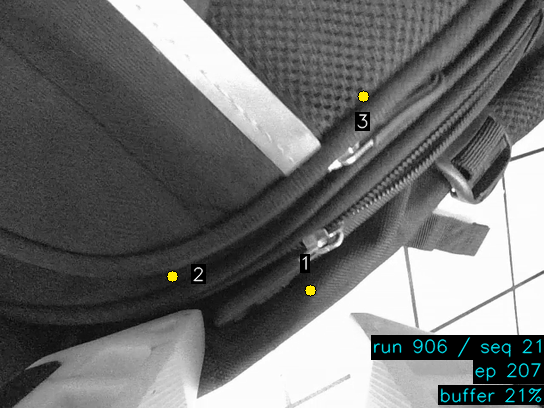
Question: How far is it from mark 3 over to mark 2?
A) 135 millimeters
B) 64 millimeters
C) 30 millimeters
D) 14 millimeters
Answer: B) 64 millimeters

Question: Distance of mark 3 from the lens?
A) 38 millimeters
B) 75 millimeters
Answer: B) 75 millimeters

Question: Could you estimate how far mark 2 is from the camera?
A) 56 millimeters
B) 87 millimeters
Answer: B) 87 millimeters

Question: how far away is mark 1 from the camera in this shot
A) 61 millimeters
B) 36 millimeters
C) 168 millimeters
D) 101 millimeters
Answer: D) 101 millimeters

